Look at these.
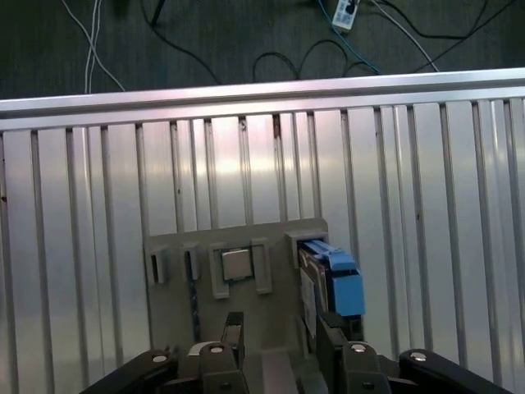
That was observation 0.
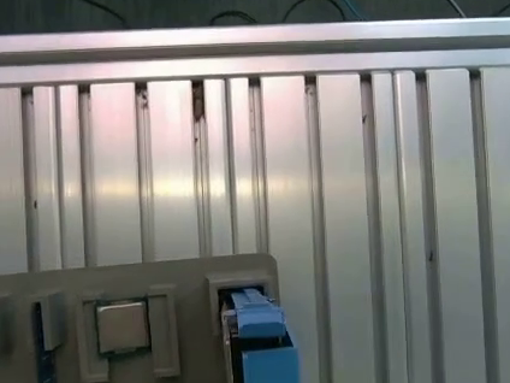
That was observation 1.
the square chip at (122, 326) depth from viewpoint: 31.3 cm
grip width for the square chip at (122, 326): 3.3 cm
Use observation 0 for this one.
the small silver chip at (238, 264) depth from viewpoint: 35.8 cm
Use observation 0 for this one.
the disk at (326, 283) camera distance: 22.1 cm
